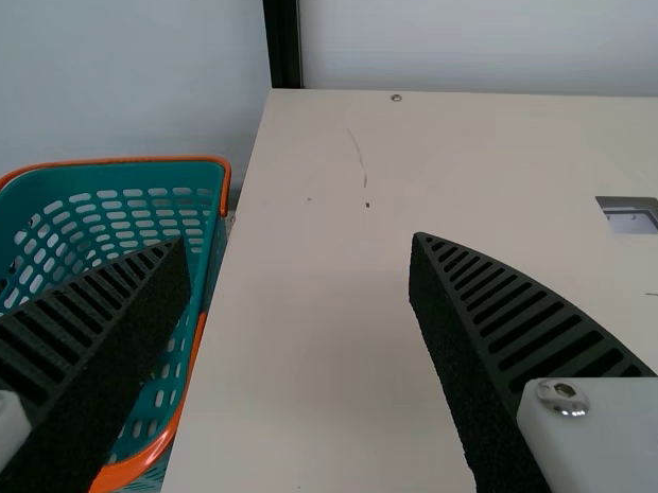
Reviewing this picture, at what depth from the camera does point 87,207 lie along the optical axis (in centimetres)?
57.2

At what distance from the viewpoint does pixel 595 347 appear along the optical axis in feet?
0.268

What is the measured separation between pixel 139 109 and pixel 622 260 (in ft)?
2.182

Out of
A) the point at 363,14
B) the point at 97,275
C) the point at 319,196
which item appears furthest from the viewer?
the point at 363,14

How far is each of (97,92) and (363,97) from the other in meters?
0.413

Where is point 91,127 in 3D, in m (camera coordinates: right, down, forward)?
(-0.392, -0.196, 0.673)

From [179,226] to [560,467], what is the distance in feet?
1.969

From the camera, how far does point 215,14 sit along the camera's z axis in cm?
53.4

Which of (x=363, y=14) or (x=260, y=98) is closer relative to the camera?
(x=363, y=14)

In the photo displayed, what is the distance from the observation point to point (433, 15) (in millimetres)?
526

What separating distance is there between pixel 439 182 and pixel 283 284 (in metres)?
0.200

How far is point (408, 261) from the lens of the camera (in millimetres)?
364

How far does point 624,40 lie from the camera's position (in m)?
0.539

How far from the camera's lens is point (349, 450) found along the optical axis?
0.265 meters

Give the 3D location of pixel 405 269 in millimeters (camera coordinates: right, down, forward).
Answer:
(66, 20, 358)

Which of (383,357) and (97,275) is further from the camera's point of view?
(383,357)

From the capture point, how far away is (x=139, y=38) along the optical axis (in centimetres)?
56.2

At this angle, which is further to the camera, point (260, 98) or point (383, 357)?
point (260, 98)

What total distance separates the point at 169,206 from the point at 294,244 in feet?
0.933

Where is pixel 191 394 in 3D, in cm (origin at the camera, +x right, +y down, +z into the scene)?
(-9.5, 10.3, 28.7)

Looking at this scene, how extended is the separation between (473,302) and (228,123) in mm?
628

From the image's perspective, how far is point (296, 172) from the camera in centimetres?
44.1

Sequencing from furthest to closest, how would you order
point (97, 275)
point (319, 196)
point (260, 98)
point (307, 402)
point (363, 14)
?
1. point (260, 98)
2. point (363, 14)
3. point (319, 196)
4. point (307, 402)
5. point (97, 275)
